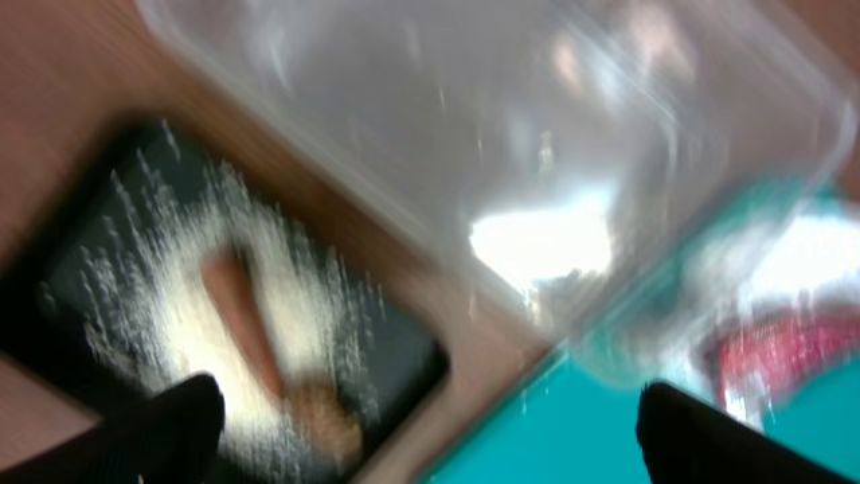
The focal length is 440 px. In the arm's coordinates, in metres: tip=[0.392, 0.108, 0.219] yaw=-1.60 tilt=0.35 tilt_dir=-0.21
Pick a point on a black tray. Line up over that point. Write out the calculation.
Black tray: pixel (43, 338)
Spot straight below the gripper: (410, 254)
Error right in the image ≈ -0.262 m
Error up in the image ≈ -0.061 m
Image right, in the arm's axes = (cos(yaw), sin(yaw)) = (cos(-1.60), sin(-1.60)) = (-0.029, -1.000)
Image up, in the arm's axes = (-sin(yaw), cos(yaw)) = (1.000, -0.029)
Move = error right * image right + error up * image up = -0.262 * (-0.029, -1.000) + (-0.061) * (1.000, -0.029) = (-0.053, 0.264) m
New position = tip + move = (0.392, 0.108) + (-0.053, 0.264) = (0.339, 0.372) m
Distance to move = sqrt((-0.053)^2 + 0.264^2) = 0.269 m
Lined up before moving (within 0.02 m)? 0.269 >= 0.02, so no
